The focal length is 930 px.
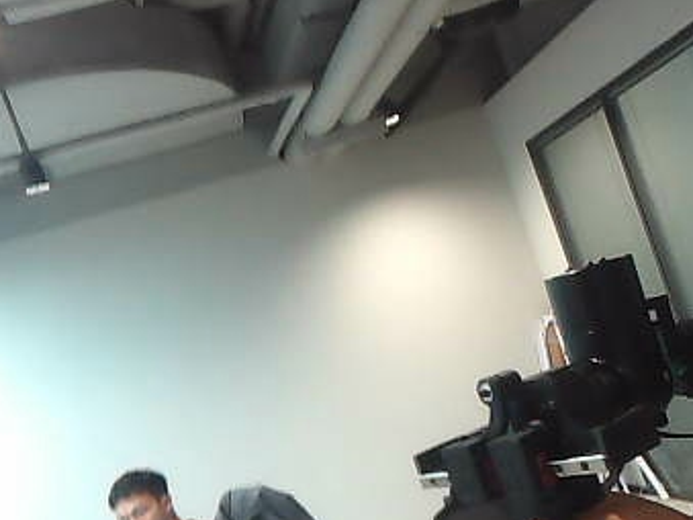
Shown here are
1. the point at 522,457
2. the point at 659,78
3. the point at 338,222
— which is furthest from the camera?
the point at 338,222

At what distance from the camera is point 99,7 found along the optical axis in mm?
4221

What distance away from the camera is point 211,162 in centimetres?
518.7

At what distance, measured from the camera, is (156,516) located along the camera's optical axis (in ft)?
10.282

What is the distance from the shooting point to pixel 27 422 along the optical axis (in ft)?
15.082

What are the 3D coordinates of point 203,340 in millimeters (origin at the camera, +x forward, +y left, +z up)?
(4902, 744, -424)

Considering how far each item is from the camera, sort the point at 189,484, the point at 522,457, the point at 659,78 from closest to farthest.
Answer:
the point at 522,457, the point at 659,78, the point at 189,484

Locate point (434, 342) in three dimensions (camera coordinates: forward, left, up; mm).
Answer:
(5181, -493, -464)

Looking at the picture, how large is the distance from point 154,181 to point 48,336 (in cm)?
98.6

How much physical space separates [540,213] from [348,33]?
1919 mm

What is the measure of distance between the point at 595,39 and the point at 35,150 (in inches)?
101.85

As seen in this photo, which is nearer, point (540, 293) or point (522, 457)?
point (522, 457)

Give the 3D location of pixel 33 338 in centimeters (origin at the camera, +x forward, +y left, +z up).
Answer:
(472.7, 153.6, -39.7)

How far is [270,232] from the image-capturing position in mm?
5145

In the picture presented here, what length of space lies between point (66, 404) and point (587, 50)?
3067mm

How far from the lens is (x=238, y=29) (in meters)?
4.970

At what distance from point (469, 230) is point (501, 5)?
1.404 meters

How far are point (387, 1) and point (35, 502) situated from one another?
9.324ft

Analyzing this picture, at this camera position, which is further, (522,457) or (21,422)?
(21,422)

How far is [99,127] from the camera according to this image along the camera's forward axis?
173.32 inches

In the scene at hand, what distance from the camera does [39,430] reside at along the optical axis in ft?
15.083

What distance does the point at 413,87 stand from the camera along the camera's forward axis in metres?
5.136
